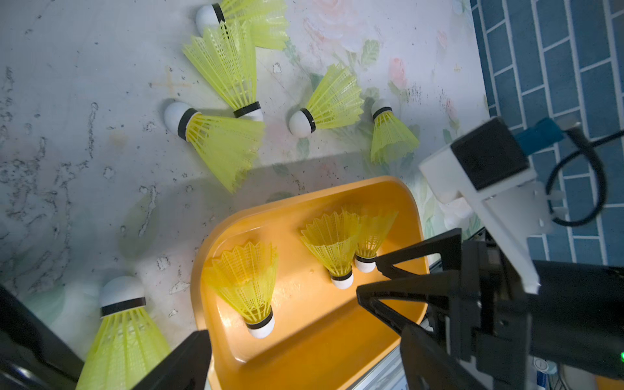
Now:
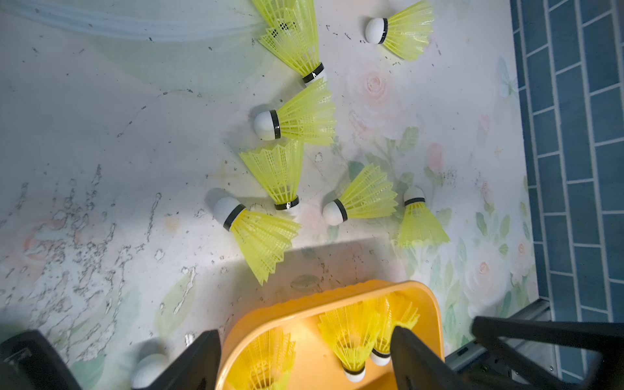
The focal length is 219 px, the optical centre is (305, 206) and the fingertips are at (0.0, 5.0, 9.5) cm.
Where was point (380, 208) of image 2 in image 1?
[348, 116]
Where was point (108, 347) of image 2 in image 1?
[66, 275]
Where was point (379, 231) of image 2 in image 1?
[351, 147]
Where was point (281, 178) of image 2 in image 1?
[234, 72]
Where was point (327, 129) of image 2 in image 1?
[279, 33]
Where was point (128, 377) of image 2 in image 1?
[96, 305]
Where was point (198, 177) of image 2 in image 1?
[140, 86]
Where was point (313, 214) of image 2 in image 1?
[280, 128]
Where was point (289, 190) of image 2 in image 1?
[246, 89]
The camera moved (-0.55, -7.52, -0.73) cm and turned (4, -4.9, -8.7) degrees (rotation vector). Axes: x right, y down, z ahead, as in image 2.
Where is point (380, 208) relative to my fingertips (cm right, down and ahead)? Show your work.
Same point in image 1: (348, 116)
Lens distortion: small
With the camera's turn undone = (348, 116) rotated by (-4, 4.9, 8.7) degrees = (379, 140)
Parallax in y = 140 − 208 = -68 px
Pixels from centre = 140 − 206 = -66 px
Depth = (focal length × move down − pixels from centre × move ahead) ÷ parallax = (219 × (-7.52) − (-66) × (-0.73)) ÷ (-68) = (-1646.88 − 48.18) ÷ (-68) = -1695.06 ÷ (-68) = 24.9 cm
Right of the camera = (x − centre x) × depth ÷ focal length = (380 − 305) × 24.9 ÷ 219 = 8.5 cm
Down from the camera = (y − centre y) × depth ÷ focal length = (208 − 206) × 24.9 ÷ 219 = 0.2 cm
Offset = (right, down, depth) − fingertips = (8.5, 0.2, 24.9) − (0.0, 5.0, 9.5) = (8.5, -4.8, 15.4) cm
Would closing now pinch that exact spot? no
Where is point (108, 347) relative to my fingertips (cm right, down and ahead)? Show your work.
Same point in image 1: (66, 275)
Lens distortion: small
With the camera's turn undone = (66, 275) rotated by (-4, 4.9, 8.7) degrees = (92, 252)
Parallax in y = 252 − 347 = -95 px
Pixels from centre = 252 − 206 = 46 px
Depth = (focal length × move down − pixels from centre × move ahead) ÷ parallax = (219 × (-7.52) − 46 × (-0.73)) ÷ (-95) = (-1646.88 − (-33.58)) ÷ (-95) = -1613.3 ÷ (-95) = 17.0 cm
Right of the camera ≈ -15.4 cm
Down from the camera ≈ 10.2 cm
Offset = (right, down, depth) − fingertips = (-15.4, 10.2, 17.0) − (0.0, 5.0, 9.5) = (-15.4, 5.2, 7.5) cm
Would closing now pinch that exact spot? no
